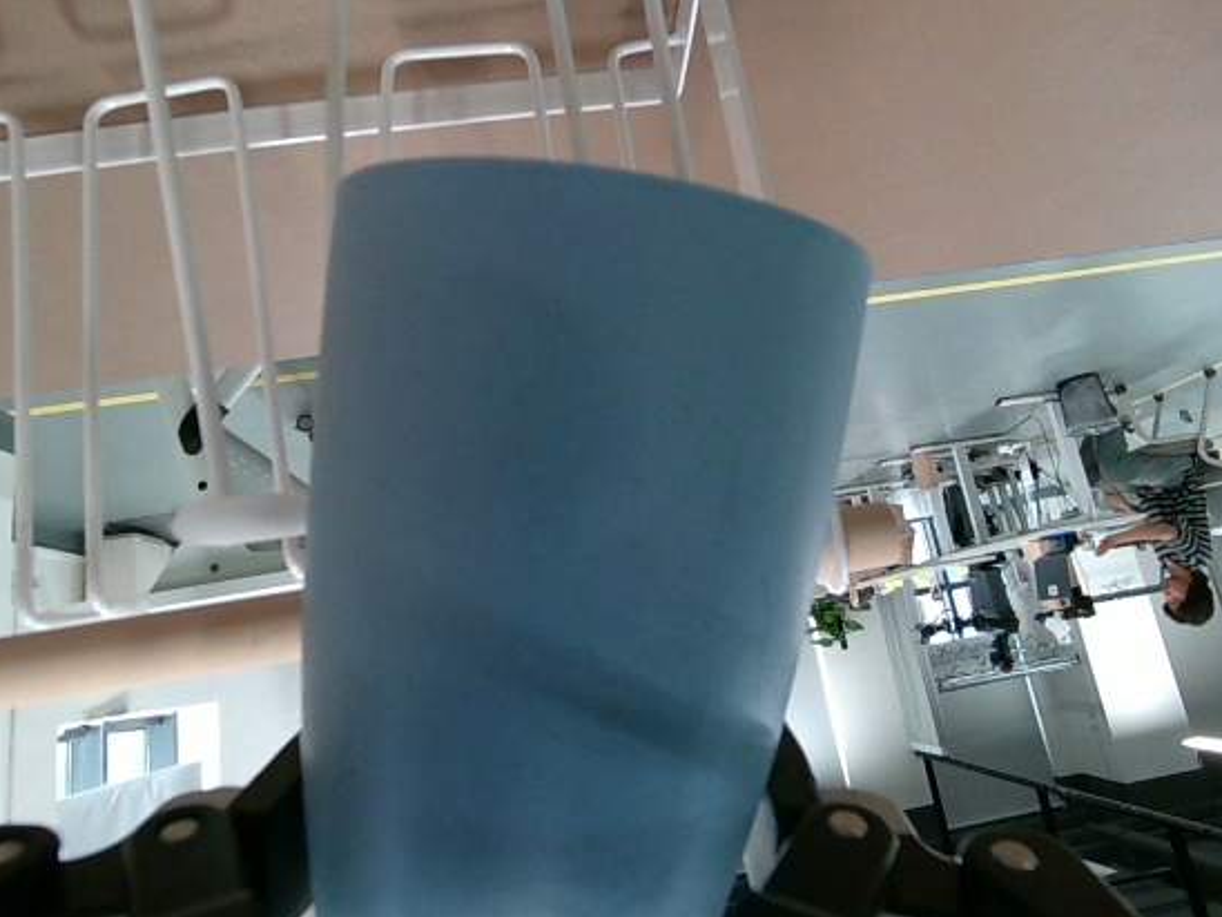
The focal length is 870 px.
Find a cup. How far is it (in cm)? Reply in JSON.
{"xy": [565, 545], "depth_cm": 8.9}
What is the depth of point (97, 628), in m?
0.168
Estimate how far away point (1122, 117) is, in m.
0.381
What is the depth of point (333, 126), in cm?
23.0
